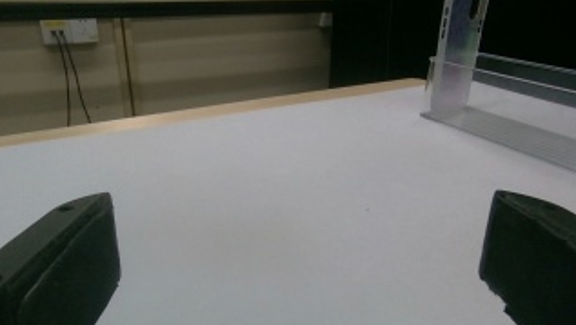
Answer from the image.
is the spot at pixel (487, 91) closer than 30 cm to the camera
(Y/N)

N.

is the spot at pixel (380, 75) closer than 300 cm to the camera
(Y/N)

Y.

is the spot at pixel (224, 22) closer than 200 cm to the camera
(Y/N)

Y.

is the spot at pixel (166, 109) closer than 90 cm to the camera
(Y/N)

N.

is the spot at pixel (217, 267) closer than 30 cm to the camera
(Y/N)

Y.

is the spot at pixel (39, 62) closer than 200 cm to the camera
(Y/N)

Y.

